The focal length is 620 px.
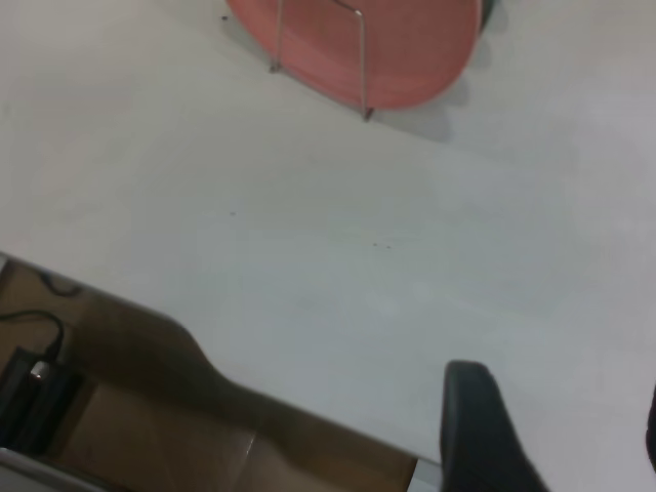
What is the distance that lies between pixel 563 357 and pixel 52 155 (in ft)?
1.26

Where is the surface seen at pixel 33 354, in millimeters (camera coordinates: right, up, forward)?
(-544, -194, 1182)

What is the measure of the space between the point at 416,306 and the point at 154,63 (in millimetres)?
276

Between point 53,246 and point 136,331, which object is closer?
point 53,246

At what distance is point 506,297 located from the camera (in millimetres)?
430

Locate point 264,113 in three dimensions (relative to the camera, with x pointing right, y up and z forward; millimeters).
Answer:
(-44, 105, 476)

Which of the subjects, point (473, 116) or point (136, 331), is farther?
point (136, 331)

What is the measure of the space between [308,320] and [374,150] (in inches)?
5.50

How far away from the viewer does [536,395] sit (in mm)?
408

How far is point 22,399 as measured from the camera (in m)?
1.14

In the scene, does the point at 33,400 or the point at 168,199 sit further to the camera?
the point at 33,400

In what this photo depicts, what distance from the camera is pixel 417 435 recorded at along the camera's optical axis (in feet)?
1.30

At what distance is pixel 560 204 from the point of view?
0.46 m

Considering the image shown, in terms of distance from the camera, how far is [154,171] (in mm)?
456

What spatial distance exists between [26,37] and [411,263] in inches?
13.71

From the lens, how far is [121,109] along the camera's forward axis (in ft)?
1.55

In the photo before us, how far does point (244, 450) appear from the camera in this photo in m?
1.18

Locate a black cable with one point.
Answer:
[60,332]
